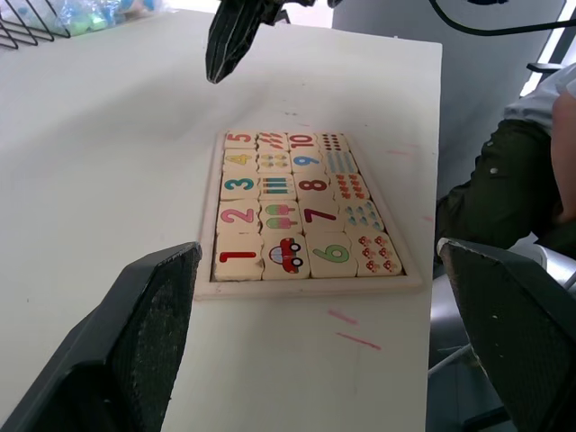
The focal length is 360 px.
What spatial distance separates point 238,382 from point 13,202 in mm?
201

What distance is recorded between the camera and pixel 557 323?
6.0 centimetres

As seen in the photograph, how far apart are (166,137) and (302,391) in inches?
10.07

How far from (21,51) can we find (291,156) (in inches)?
18.25

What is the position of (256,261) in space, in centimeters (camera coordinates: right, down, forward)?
(-1.9, 2.7, 20.5)

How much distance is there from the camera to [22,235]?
0.212 metres

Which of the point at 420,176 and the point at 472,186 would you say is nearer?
the point at 420,176

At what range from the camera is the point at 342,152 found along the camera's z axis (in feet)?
1.041

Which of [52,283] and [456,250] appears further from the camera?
[52,283]

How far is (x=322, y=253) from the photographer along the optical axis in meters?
0.214

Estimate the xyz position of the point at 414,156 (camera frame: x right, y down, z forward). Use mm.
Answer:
(118, -56, 332)

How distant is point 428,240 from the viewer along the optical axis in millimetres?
238

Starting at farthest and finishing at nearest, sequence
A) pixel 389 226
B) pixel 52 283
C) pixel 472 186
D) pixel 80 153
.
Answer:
pixel 472 186, pixel 80 153, pixel 389 226, pixel 52 283

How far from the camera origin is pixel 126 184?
263 mm

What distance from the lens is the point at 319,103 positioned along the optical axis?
0.416 m

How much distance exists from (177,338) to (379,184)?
0.771 feet

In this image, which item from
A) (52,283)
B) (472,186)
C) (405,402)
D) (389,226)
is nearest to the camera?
(405,402)

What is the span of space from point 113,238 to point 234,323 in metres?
0.099

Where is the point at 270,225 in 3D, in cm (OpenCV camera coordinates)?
(-1.2, 0.7, 23.2)

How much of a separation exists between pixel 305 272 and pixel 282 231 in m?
0.037

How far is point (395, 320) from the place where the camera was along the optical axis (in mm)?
185

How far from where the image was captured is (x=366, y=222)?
241 millimetres
